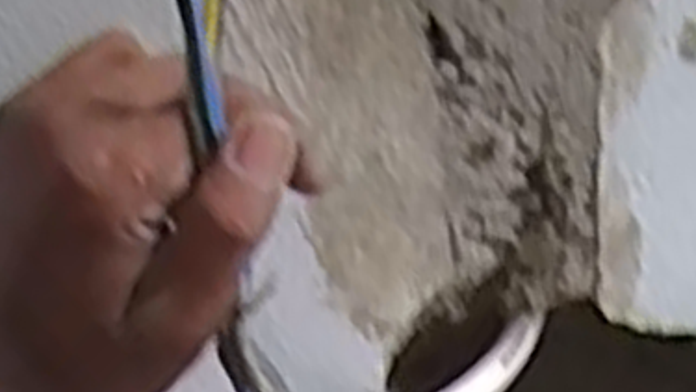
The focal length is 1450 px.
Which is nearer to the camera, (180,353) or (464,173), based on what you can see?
(180,353)

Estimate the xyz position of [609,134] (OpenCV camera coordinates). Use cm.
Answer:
(8.4, -2.0, 46.5)

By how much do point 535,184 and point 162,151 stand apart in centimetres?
14.0

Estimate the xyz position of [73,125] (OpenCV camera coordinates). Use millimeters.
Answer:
(-72, -18, 383)

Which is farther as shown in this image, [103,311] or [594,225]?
[594,225]

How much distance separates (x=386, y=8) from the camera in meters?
0.445

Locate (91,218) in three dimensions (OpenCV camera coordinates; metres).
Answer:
(-0.065, 0.006, 0.372)

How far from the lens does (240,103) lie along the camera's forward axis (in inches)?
15.02

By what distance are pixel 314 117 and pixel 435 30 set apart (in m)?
0.046

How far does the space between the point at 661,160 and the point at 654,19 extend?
0.047m

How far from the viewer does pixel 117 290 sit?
1.244 feet

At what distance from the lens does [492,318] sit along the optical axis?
0.490 metres

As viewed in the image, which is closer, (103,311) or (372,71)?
(103,311)

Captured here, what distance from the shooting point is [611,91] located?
0.460 meters

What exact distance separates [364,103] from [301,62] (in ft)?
0.079

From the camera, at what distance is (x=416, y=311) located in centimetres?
47.5

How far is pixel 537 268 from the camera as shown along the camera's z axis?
1.557 ft

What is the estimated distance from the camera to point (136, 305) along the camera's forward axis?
381 mm

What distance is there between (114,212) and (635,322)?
0.647 ft

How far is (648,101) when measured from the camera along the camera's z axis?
0.463m

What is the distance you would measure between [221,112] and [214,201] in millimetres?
24
